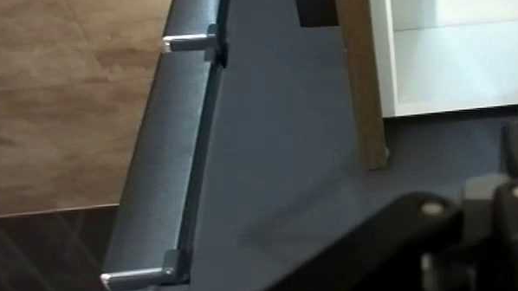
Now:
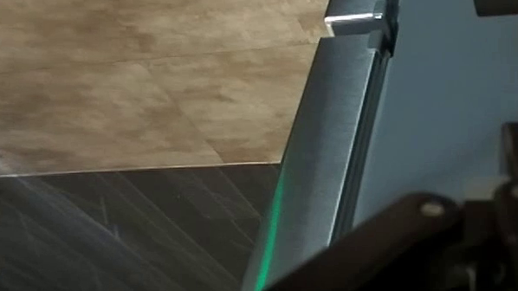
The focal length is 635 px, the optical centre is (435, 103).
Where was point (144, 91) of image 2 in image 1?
out of view
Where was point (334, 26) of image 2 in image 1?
[173, 44]
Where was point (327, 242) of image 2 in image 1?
[182, 203]
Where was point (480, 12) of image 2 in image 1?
[303, 24]
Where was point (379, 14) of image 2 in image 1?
[212, 34]
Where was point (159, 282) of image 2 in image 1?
out of view
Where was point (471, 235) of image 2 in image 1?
on the gripper
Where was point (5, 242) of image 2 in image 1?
out of view
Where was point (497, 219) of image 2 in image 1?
on the gripper
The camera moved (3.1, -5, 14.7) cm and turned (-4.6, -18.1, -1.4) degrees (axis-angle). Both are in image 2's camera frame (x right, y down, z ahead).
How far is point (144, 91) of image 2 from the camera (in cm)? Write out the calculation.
Match in image 1: out of view, so can't triangulate
Depth by eye ≈ 168.3 cm
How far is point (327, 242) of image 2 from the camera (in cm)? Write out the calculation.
Match in image 1: (182, 203)
Lens distortion: small
With the camera's turn undone = (182, 203) rotated by (4.6, 18.1, 1.4) degrees = (394, 142)
Disparity in y = 142 − 242 = -100 px
Pixels from centre = 142 − 103 = 39 px
Depth = (focal length × move down − pixels from centre × move ahead) ÷ disparity = (635 × (-5) − 39 × 14.7) ÷ (-100) = (-3175 − 573.3) ÷ (-100) = -3748.3 ÷ (-100) = 37.5 cm
